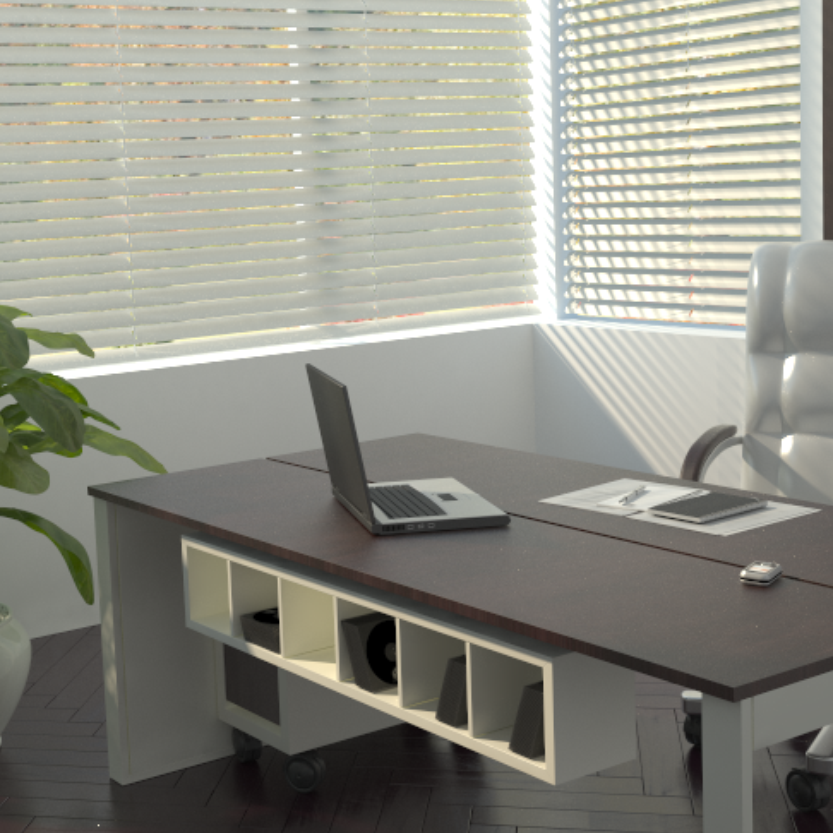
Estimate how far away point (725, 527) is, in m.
2.91
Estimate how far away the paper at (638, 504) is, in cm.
310.4
